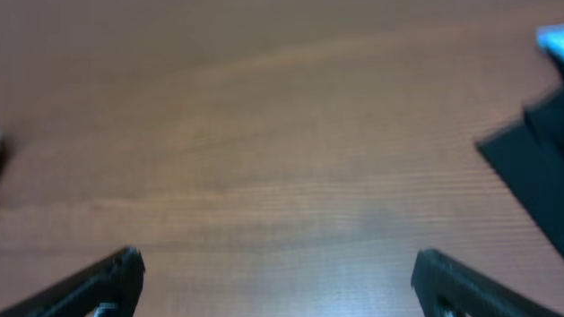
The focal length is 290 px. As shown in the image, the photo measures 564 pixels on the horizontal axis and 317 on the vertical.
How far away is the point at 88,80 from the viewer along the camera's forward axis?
710 millimetres

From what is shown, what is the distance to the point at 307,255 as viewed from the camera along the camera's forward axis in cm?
30.1

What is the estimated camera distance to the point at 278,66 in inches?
22.80

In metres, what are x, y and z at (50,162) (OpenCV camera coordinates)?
(-0.423, 0.007, 0.521)

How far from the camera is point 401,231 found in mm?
297

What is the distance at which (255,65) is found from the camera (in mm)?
602

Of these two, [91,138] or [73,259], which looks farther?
[91,138]

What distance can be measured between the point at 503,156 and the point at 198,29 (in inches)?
22.56

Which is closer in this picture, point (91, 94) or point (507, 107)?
point (507, 107)

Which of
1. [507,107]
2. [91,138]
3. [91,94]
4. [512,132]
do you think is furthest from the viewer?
[91,94]

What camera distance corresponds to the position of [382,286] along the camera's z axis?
266 millimetres

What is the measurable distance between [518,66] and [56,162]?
775 millimetres

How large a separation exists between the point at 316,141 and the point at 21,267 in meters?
0.420

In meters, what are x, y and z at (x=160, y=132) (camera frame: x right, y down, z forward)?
(-0.214, -0.047, 0.511)

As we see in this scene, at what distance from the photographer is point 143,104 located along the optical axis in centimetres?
59.3

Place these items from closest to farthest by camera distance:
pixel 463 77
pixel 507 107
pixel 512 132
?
pixel 512 132 < pixel 507 107 < pixel 463 77

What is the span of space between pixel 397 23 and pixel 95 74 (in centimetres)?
70.0

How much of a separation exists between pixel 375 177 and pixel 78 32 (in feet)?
2.246

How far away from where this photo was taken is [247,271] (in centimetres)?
30.2

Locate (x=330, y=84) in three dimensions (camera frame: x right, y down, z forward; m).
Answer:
(0.083, -0.127, 0.500)

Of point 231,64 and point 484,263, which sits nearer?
point 484,263

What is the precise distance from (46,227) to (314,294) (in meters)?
0.394

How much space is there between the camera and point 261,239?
32.5 centimetres
